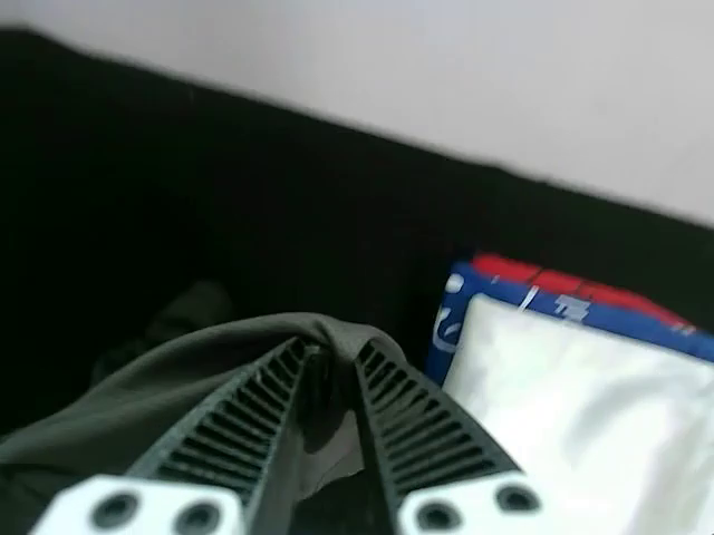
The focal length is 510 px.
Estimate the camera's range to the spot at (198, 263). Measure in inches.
15 in
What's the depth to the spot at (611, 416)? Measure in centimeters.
30 cm
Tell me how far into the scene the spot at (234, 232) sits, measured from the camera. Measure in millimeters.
398 mm
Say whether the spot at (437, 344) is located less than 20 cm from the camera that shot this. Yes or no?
no
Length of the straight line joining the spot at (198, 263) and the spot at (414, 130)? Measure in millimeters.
219 mm
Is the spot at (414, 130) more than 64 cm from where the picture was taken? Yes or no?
no
